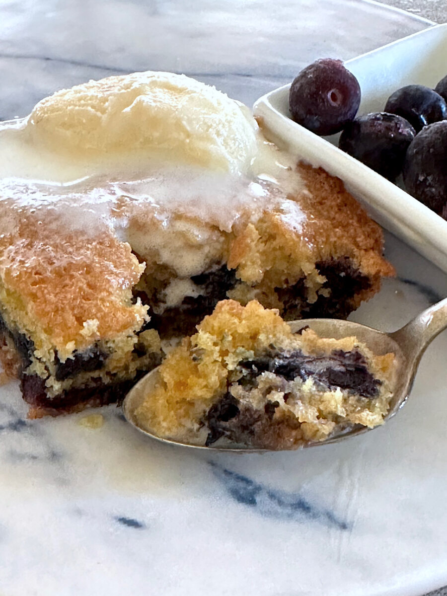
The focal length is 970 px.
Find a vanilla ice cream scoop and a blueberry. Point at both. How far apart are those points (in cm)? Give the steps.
Vanilla ice cream scoop: at (149, 121), depth ≈ 23.9 cm
Blueberry: at (378, 142), depth ≈ 24.5 cm
Offset in the image plane ≈ 5.8 cm
Depth offset = 24.5 - 23.9 = 0.6 cm
Total distance = sqrt(offset in the image plane^2 + depth offset^2) = sqrt(5.8^2 + 0.6^2) = 5.8 cm
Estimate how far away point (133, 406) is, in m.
0.22
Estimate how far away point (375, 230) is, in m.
0.24
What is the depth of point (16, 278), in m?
0.22
